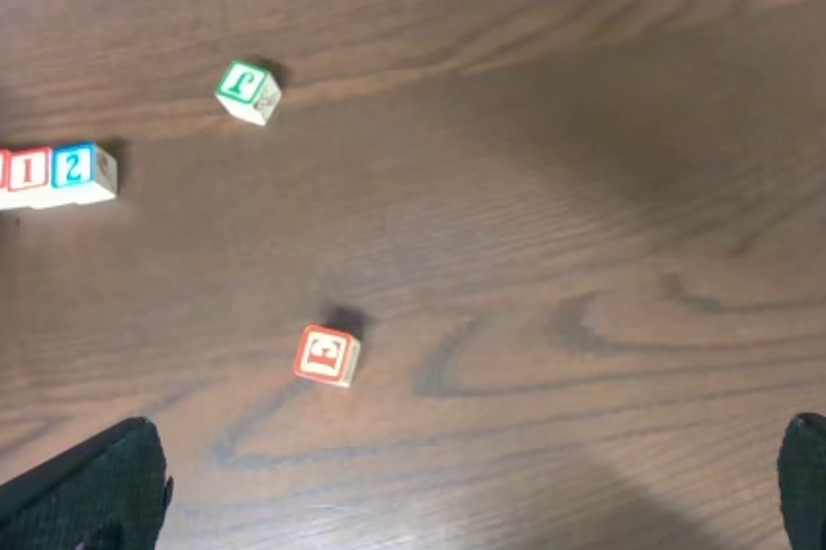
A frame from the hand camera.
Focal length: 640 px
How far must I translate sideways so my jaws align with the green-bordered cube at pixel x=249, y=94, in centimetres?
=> 15.1cm to the left
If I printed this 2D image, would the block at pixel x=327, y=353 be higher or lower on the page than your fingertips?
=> higher
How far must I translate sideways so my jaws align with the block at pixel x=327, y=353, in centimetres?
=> 8.5cm to the left
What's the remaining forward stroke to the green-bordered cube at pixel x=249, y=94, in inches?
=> 14.4in
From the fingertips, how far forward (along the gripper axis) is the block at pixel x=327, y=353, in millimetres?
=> 250mm
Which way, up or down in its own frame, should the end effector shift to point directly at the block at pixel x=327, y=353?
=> down
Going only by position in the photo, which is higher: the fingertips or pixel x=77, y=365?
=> pixel x=77, y=365
